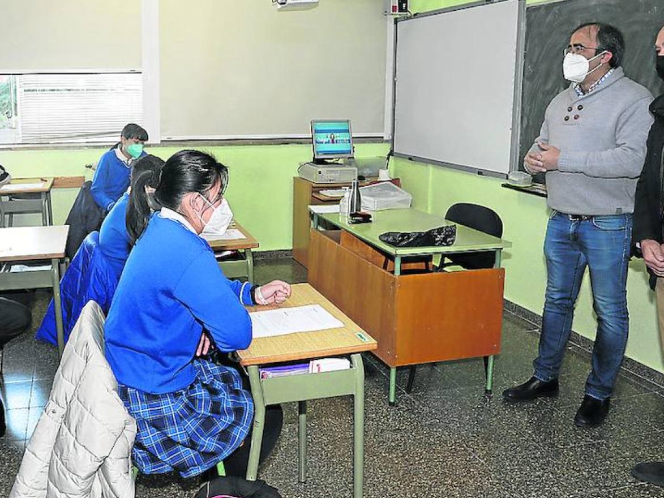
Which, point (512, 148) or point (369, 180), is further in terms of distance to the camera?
point (369, 180)

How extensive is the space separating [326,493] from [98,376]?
1.33 m

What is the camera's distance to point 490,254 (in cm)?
400

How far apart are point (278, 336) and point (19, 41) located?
16.1 ft

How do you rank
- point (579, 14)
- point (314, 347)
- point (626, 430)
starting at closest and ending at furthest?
1. point (314, 347)
2. point (626, 430)
3. point (579, 14)

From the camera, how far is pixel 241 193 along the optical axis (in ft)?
22.4

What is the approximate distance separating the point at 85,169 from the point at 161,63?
43.8 inches

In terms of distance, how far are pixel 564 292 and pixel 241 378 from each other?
6.14 feet

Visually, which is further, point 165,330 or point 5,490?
point 5,490

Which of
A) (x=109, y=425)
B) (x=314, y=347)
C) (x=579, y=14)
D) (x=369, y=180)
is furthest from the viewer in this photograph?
(x=369, y=180)

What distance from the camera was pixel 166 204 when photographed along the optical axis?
2.23m

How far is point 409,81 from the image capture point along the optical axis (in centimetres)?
670

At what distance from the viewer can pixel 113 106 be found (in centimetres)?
646

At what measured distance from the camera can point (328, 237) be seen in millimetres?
4560

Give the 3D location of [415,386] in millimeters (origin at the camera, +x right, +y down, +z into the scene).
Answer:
(435, 720, 4050)

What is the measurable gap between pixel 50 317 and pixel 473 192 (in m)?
3.15

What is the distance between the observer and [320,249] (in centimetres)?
465

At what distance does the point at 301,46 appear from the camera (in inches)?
267

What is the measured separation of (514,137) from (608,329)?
6.75ft

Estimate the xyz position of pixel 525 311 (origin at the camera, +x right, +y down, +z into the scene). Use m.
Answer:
(1.28, 0.42, 5.25)

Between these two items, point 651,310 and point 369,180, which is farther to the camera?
point 369,180

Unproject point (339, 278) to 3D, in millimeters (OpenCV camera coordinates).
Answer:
(41, 165, 4352)

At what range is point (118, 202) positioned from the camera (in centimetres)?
376
